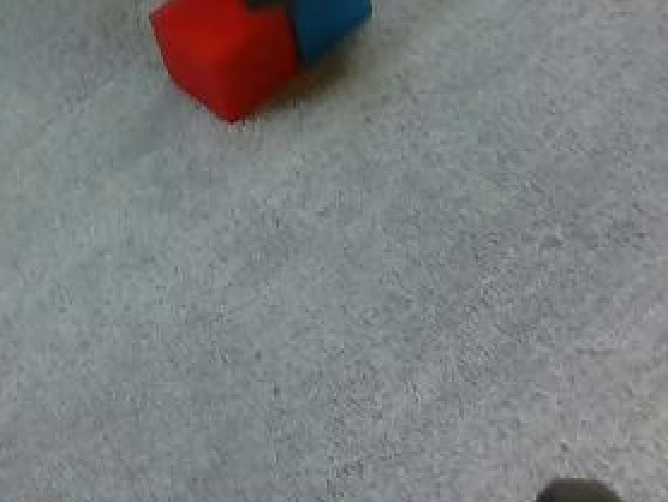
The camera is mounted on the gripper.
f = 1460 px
Operator: What's the depth of pixel <621, 315> in this frame? Answer in a sentence.
Robot: Along the camera's viewing axis, pixel <621, 315> is 49.4 cm out.
Operator: How far back from the lens is pixel <565, 246>? Answer in a sentence.
Robot: In camera coordinates, pixel <565, 246> has a depth of 51.3 cm.
Operator: Checking: how far is pixel <664, 6> from my camera right now? Answer in a sentence.
Robot: The distance between the lens and pixel <664, 6> is 57.2 cm.
